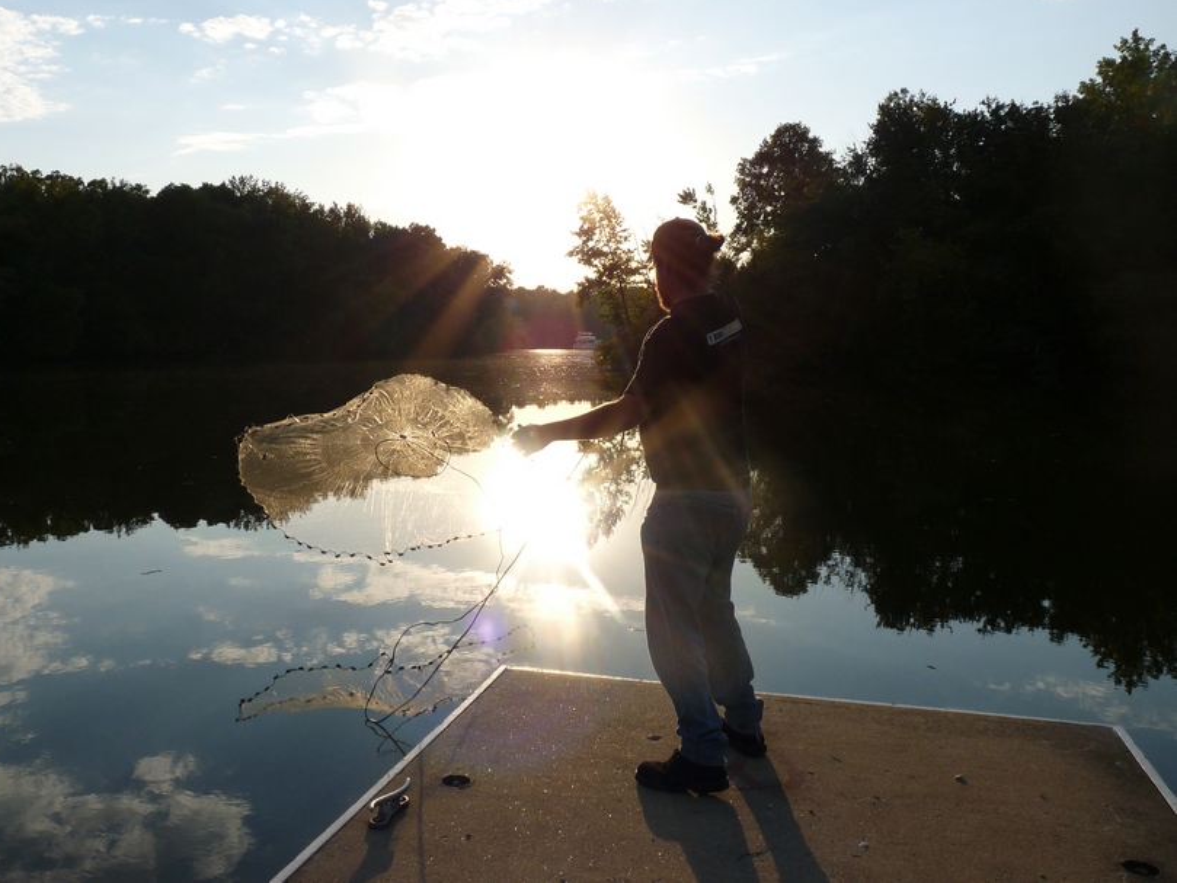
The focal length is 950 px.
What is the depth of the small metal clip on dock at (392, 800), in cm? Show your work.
Edges: (409, 778), (369, 827)
True span ≈ 25.8 cm
Span in the image = √((409 - 369)² + (827 - 778)²) = 63 px
Depth = focal length × true span / span in the image = 950 × 25.8 / 63 = 389.0 cm
